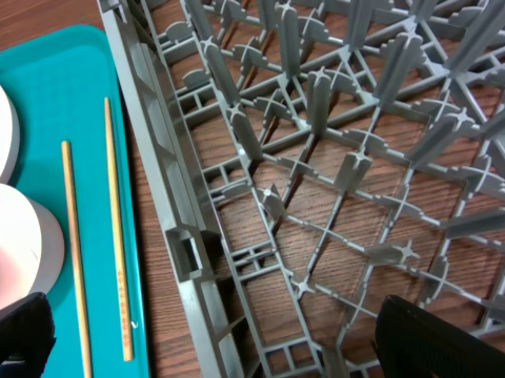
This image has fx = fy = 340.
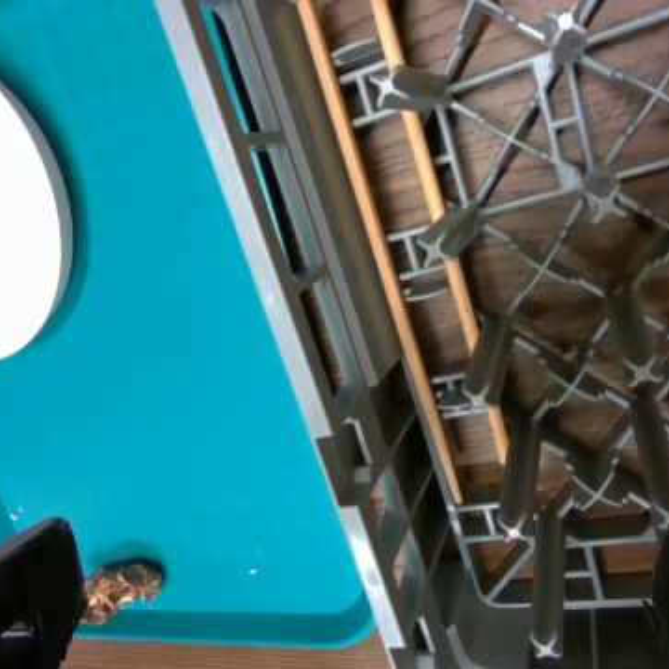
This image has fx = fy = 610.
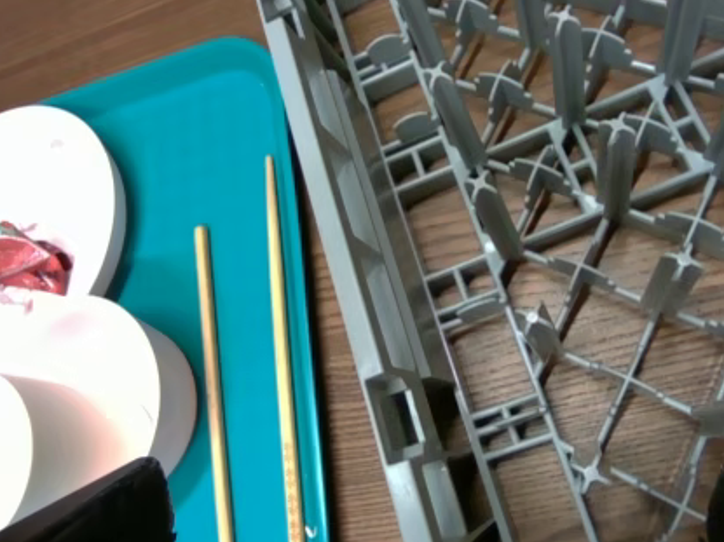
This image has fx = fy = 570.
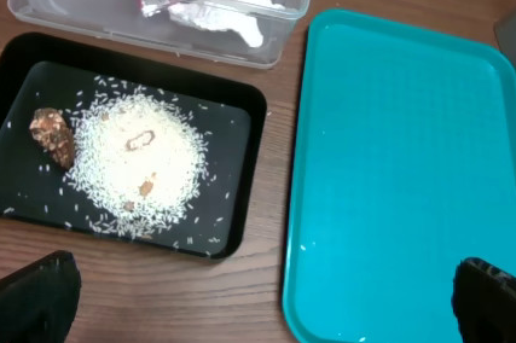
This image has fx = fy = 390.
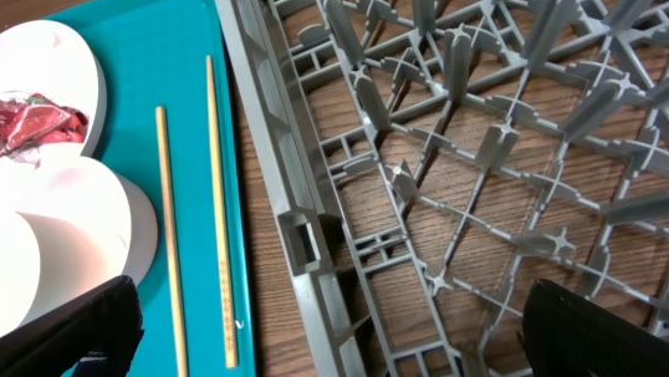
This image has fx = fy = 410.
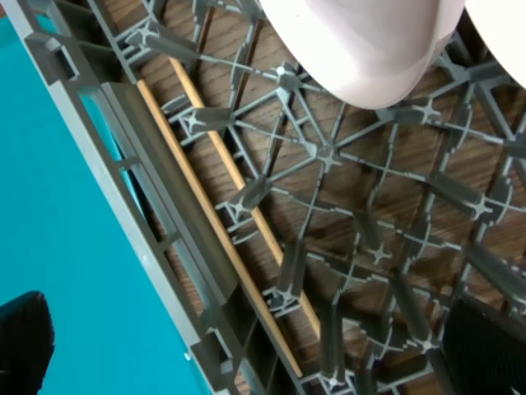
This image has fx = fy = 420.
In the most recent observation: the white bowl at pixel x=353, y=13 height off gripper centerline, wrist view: up: 5.4 centimeters
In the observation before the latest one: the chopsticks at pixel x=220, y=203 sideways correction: left: 8.3 centimeters
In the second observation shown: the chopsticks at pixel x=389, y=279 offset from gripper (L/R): right: 1.0 centimeters
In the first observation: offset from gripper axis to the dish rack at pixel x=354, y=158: right: 7.4 centimeters / up: 1.1 centimeters
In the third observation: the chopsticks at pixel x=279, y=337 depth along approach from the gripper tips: 19.4 centimeters
